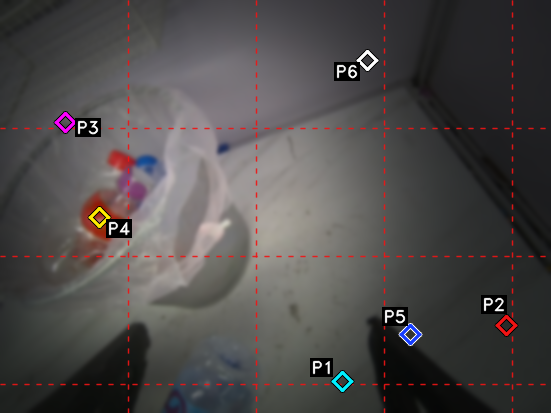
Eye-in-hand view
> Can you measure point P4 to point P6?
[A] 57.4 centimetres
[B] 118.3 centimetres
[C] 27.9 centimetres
A
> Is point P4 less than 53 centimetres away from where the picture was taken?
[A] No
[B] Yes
B
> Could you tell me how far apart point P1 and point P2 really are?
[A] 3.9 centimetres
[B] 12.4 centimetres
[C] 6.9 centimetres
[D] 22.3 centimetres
D
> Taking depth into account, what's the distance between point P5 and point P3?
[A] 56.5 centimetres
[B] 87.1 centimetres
A
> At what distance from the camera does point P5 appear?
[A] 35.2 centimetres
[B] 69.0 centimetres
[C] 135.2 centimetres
A
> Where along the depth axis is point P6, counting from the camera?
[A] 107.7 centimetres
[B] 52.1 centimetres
B
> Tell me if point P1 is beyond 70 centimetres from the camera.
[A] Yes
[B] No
B
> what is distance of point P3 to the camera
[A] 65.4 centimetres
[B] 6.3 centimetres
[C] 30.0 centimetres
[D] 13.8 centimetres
C
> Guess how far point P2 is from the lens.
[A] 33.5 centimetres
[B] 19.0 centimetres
A
